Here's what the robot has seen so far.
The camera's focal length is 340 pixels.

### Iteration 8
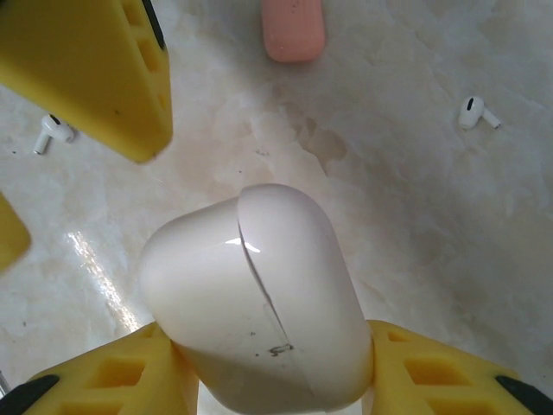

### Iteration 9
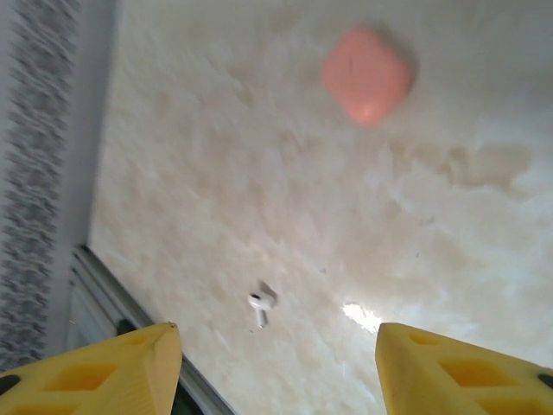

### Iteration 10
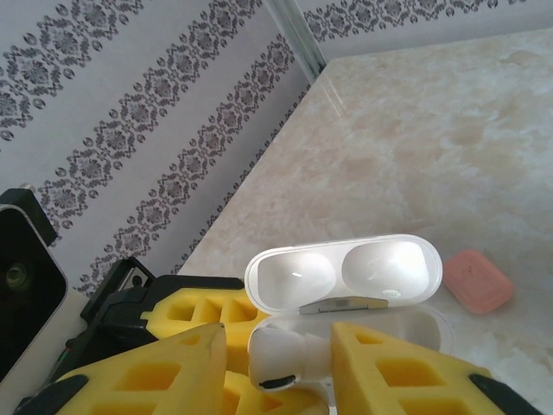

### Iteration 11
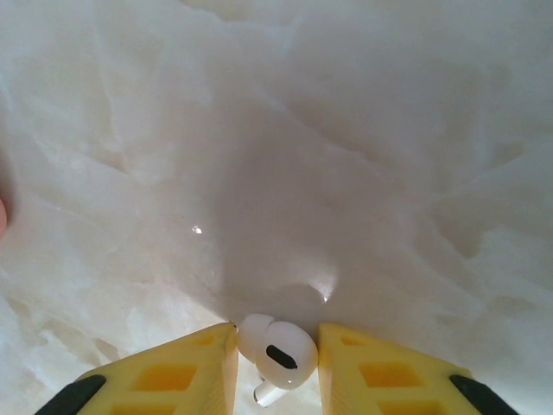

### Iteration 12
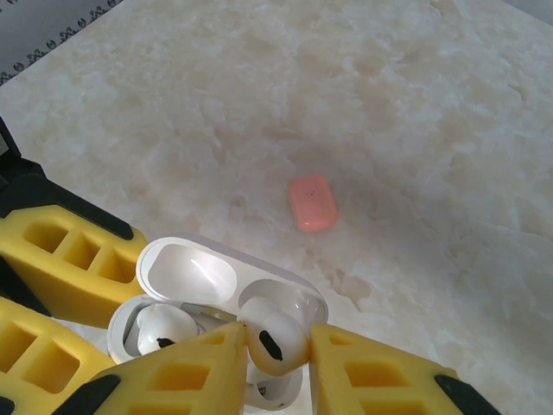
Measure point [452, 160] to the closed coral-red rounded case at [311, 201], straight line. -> 16.7 cm.
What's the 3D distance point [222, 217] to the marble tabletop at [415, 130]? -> 24.1 cm.
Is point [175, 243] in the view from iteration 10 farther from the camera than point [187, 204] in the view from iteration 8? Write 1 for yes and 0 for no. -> 1
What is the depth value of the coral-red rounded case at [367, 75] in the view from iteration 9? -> 20.7 cm.
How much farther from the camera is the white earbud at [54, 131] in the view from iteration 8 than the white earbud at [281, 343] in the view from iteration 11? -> 16.1 cm.
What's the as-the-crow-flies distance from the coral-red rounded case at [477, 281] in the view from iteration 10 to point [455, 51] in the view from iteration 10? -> 40.1 cm.
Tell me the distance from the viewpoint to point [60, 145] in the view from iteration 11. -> 9.0 cm.
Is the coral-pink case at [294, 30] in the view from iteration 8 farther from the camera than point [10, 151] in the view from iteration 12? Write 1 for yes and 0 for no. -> 1
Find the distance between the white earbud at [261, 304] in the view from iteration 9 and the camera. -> 28.6 cm.
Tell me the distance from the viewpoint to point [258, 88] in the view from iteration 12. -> 42.6 cm.
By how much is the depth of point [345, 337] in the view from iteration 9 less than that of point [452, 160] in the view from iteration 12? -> 12.8 cm.
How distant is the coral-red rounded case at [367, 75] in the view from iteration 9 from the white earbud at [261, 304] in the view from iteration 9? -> 19.3 cm.
